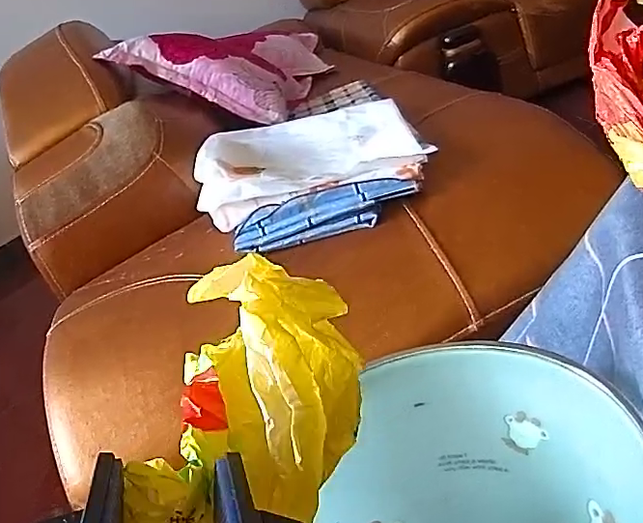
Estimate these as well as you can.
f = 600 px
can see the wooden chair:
false
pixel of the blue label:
not found
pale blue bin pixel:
504,406
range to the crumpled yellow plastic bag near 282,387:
127 millimeters
